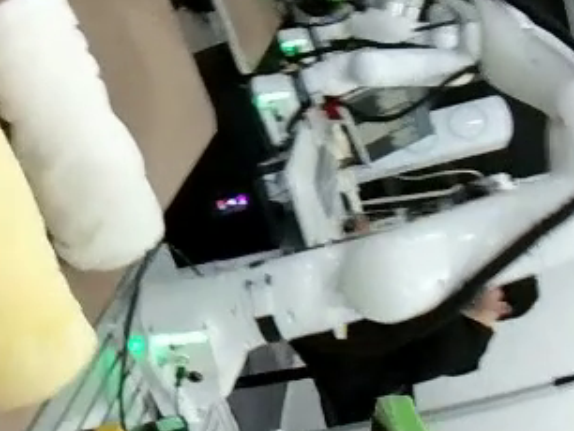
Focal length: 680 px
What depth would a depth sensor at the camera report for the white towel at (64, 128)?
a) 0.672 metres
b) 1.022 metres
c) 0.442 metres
c

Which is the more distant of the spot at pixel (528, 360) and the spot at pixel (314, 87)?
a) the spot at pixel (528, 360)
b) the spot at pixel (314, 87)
a

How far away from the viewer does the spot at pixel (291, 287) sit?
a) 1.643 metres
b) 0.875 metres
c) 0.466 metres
b

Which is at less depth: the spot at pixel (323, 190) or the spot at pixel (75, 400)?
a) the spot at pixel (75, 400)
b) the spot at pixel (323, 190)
a

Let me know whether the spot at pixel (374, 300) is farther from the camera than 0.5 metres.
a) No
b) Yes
b

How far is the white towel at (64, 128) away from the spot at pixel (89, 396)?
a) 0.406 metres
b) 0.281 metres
a

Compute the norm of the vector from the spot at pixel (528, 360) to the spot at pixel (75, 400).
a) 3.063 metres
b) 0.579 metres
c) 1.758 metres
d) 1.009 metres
a

